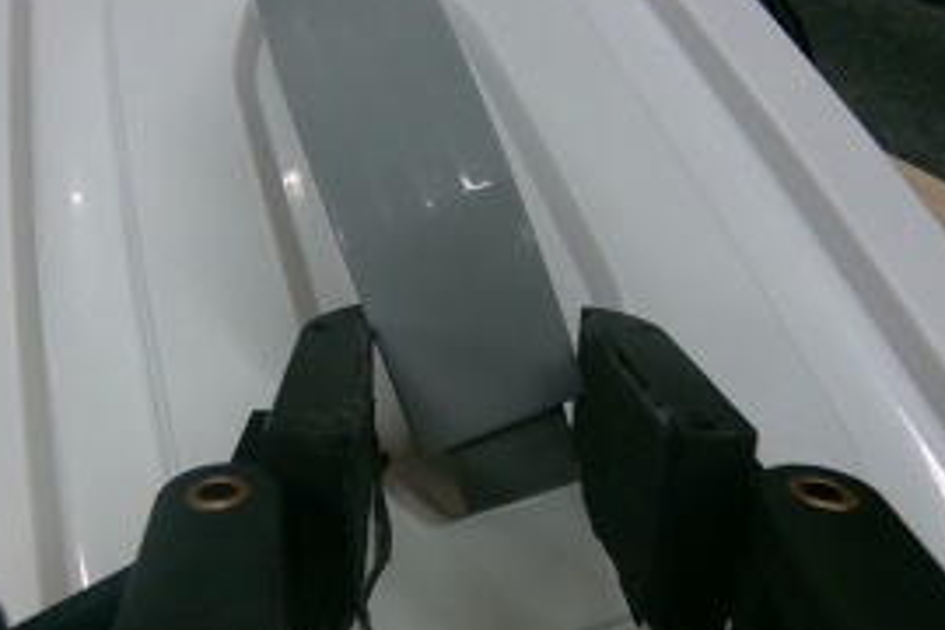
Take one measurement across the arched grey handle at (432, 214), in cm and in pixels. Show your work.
Physical span ≈ 2.6 cm
Opposite edges: (339, 244), (515, 188)
Span in pixels = √((515 − 339)² + (244 − 188)²) = 185 px
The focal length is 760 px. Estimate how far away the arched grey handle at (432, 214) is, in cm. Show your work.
Depth = focal length × physical span ÷ span in pixels = 760 × 2.6 ÷ 185 = 10.7 cm
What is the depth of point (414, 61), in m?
0.117
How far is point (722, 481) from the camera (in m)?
0.075
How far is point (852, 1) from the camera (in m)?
1.334
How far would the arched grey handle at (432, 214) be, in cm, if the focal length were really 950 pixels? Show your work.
Depth = focal length × physical span ÷ span in pixels = 950 × 2.6 ÷ 185 = 13.4 cm
